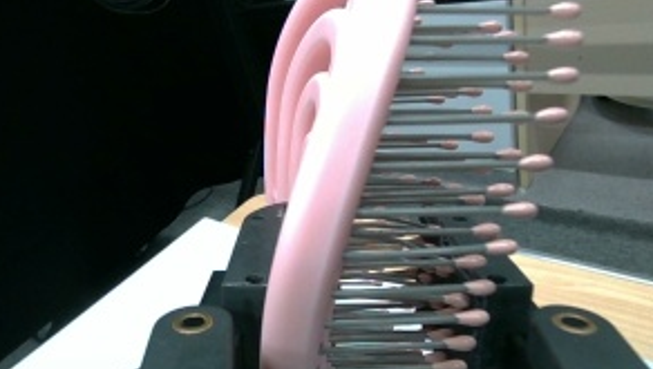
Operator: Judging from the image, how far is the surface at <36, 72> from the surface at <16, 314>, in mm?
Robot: 627 mm.
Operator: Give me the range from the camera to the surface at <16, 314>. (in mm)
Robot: 1237 mm.
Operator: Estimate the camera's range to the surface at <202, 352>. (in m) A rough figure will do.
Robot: 0.06 m.
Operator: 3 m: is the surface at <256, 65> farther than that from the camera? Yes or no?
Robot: No.
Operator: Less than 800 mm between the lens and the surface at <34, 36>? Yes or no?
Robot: No.
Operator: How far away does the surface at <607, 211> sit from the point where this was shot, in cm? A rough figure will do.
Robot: 143 cm.
